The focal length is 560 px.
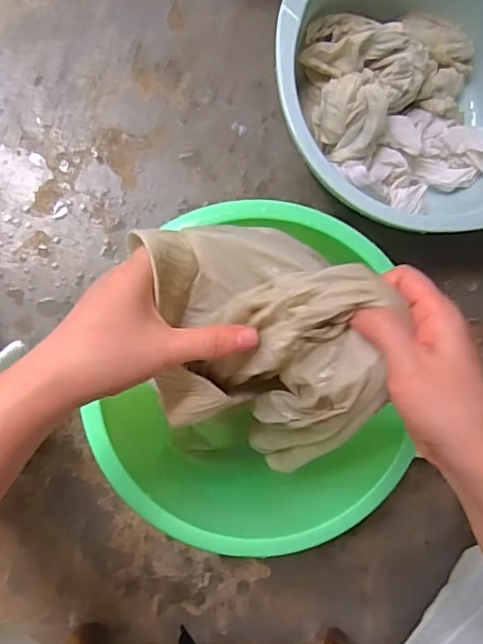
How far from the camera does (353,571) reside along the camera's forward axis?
0.771 meters

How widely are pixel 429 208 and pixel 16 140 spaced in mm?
572

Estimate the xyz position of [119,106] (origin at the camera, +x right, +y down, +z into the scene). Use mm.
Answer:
(-163, -289, 769)

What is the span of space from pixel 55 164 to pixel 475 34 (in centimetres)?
59.0

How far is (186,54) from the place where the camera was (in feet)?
2.538

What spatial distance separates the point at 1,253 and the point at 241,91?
0.390 metres

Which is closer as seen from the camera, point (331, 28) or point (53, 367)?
point (53, 367)

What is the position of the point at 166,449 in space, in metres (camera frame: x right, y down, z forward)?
(-0.082, 0.141, 0.618)

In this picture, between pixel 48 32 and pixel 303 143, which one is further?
pixel 48 32

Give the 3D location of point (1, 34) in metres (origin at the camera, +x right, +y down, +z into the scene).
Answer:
(-0.314, -0.376, 0.764)

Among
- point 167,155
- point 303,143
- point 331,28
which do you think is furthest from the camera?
point 167,155

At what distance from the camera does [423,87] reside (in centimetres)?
73.1

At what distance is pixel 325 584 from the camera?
771 mm

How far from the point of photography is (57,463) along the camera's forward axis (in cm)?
74.2

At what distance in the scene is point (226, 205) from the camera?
19.54 inches

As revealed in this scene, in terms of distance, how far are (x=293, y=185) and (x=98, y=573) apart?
0.589 meters

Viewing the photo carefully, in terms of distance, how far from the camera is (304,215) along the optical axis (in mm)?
491

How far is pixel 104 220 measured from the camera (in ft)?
2.502

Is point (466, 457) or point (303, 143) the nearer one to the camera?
point (466, 457)

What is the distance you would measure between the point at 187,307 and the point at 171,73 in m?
0.497

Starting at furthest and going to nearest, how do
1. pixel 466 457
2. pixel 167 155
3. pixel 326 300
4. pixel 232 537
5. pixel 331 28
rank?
1. pixel 167 155
2. pixel 331 28
3. pixel 232 537
4. pixel 326 300
5. pixel 466 457

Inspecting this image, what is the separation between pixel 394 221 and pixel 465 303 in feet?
0.773

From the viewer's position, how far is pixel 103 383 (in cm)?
31.7
